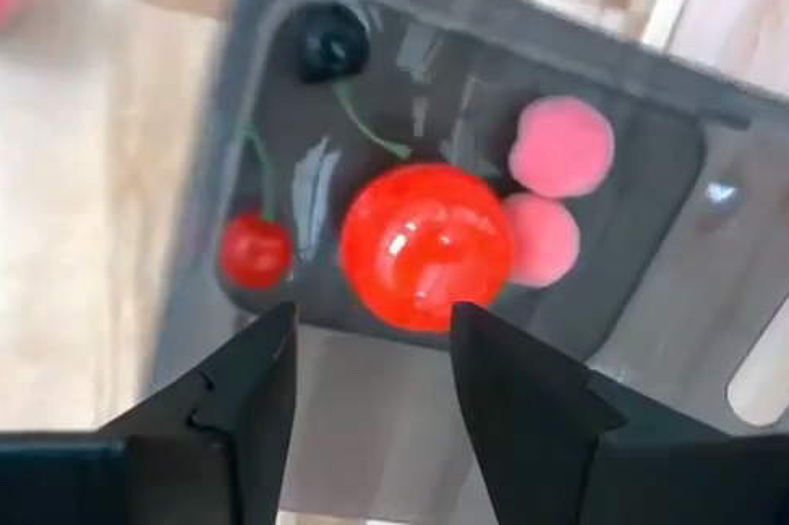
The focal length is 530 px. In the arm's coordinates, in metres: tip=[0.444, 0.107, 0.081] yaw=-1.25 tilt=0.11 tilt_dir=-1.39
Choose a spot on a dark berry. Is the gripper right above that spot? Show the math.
Dark berry: at (334, 38)
Where the gripper would land: (346, 226)
Offset right in the picture ≈ -0.003 m
Offset up in the picture ≈ 0.057 m
Picture right, in the arm's axes = (cos(yaw), sin(yaw)) = (cos(-1.25), sin(-1.25)) = (0.315, -0.949)
Picture up, in the arm's axes = (-sin(yaw), cos(yaw)) = (0.949, 0.315)
Move = offset right × picture right + offset up × picture up = -0.003 × (0.315, -0.949) + 0.057 × (0.949, 0.315) = (0.053, 0.021) m
Target = tip + move = (0.444, 0.107) + (0.053, 0.021) = (0.497, 0.128) m
Distance to move = √(0.053² + 0.021²) = 0.057 m
Lined up (within 0.02 m)? 0.057 ≥ 0.02, so no
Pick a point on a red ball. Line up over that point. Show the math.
Red ball: at (426, 242)
Where the gripper would land: (346, 226)
Offset right in the picture ≈ 0.022 m
Offset up in the picture ≈ 0.000 m
Picture right, in the arm's axes = (cos(yaw), sin(yaw)) = (cos(-1.25), sin(-1.25)) = (0.315, -0.949)
Picture up, in the arm's axes = (-sin(yaw), cos(yaw)) = (0.949, 0.315)
Move = offset right × picture right + offset up × picture up = 0.022 × (0.315, -0.949) + 0.000 × (0.949, 0.315) = (0.007, -0.021) m
Target = tip + move = (0.444, 0.107) + (0.007, -0.021) = (0.451, 0.086) m
Distance to move = √(0.007² + (-0.021)²) = 0.022 m
Lined up before moving (within 0.02 m)? 0.022 ≥ 0.02, so no
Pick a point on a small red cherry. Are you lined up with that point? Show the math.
Small red cherry: at (255, 240)
Where the gripper would land: (346, 226)
Offset right in the picture ≈ -0.030 m
Offset up in the picture ≈ -0.005 m
Picture right, in the arm's axes = (cos(yaw), sin(yaw)) = (cos(-1.25), sin(-1.25)) = (0.315, -0.949)
Picture up, in the arm's axes = (-sin(yaw), cos(yaw)) = (0.949, 0.315)
Move = offset right × picture right + offset up × picture up = -0.030 × (0.315, -0.949) + (-0.005) × (0.949, 0.315) = (-0.014, 0.027) m
Target = tip + move = (0.444, 0.107) + (-0.014, 0.027) = (0.430, 0.134) m
Distance to move = √((-0.014)² + 0.027²) = 0.030 m
Lined up (within 0.02 m)? 0.030 ≥ 0.02, so no
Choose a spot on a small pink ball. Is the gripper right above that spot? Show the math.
Small pink ball: at (546, 232)
Where the gripper would land: (346, 226)
Offset right in the picture ≈ 0.068 m
Offset up in the picture ≈ -0.005 m
Picture right, in the arm's axes = (cos(yaw), sin(yaw)) = (cos(-1.25), sin(-1.25)) = (0.315, -0.949)
Picture up, in the arm's axes = (-sin(yaw), cos(yaw)) = (0.949, 0.315)
Move = offset right × picture right + offset up × picture up = 0.068 × (0.315, -0.949) + (-0.005) × (0.949, 0.315) = (0.017, -0.066) m
Target = tip + move = (0.444, 0.107) + (0.017, -0.066) = (0.461, 0.041) m
Distance to move = √(0.017² + (-0.066)²) = 0.068 m
Lined up (within 0.02 m)? 0.068 ≥ 0.02, so no
